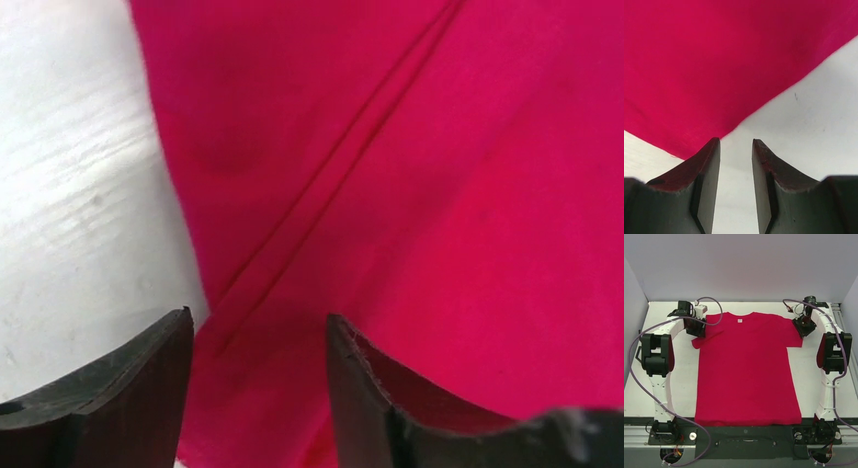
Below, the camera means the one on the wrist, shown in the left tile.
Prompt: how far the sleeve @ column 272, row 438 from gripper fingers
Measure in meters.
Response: around 0.046 meters

